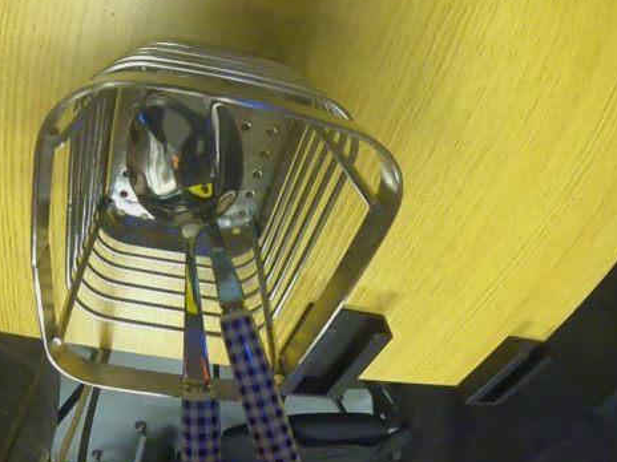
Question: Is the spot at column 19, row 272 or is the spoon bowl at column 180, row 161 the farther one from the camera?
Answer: the spot at column 19, row 272

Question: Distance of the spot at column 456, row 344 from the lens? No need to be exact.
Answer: 353mm

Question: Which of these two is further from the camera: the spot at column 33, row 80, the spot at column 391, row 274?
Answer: the spot at column 391, row 274

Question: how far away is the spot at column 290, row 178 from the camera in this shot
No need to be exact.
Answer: 218mm

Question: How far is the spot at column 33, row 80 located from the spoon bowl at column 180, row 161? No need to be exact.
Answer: 85mm

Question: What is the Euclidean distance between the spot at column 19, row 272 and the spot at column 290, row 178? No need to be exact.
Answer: 174mm

